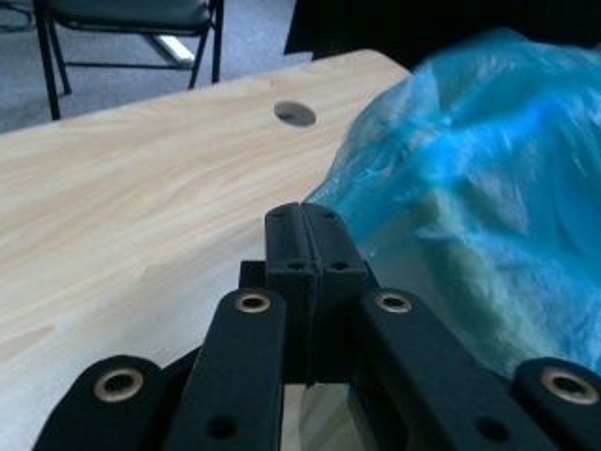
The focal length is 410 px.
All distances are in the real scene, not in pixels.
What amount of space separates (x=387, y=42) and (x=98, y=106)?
3.274ft

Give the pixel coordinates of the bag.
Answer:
(521, 188)

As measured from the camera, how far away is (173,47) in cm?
156.5

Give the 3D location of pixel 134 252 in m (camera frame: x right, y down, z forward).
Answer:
(-0.123, 0.020, 0.289)

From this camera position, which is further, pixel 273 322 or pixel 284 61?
pixel 284 61

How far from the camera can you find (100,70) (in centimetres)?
142.9

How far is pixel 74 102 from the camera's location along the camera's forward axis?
50.30 inches

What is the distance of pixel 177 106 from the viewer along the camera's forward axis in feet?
1.373

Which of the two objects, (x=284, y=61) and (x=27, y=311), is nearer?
(x=27, y=311)

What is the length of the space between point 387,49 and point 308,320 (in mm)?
1496

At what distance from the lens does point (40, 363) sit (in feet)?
0.730

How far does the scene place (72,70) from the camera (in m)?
1.387

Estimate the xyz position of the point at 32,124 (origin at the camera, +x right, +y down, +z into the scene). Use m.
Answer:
(-0.825, -0.311, 1.171)

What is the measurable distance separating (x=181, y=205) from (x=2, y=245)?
0.131m

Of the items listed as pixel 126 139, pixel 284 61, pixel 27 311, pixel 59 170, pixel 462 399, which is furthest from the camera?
pixel 284 61

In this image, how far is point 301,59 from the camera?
1.872m

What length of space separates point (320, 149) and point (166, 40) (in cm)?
145.7

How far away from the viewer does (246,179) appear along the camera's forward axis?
0.373m
